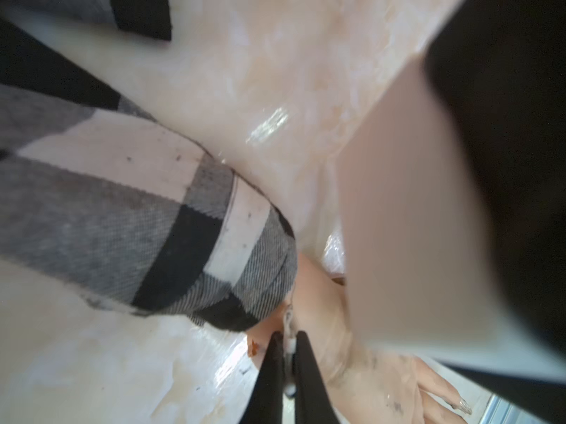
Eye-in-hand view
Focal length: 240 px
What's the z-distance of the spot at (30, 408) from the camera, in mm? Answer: ~102 millimeters
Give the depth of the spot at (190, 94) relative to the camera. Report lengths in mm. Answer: ~115 millimeters
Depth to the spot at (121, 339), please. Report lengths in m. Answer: ~0.113 meters
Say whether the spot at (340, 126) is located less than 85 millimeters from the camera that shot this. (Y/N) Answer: N
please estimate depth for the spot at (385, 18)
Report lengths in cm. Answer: ~15.7 centimeters
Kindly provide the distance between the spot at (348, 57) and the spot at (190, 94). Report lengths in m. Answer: ~0.100 meters
